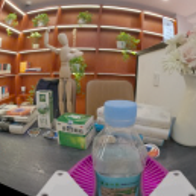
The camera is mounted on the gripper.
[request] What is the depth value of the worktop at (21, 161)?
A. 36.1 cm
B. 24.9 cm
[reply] B
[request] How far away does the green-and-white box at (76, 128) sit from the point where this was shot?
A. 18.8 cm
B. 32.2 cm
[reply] B
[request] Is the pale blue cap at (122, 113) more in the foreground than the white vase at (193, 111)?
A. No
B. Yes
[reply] B
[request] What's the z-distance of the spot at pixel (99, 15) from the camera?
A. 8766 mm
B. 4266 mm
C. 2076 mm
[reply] C
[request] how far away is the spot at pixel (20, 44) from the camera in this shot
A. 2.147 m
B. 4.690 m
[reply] A
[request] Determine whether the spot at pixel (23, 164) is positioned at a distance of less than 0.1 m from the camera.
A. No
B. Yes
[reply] A
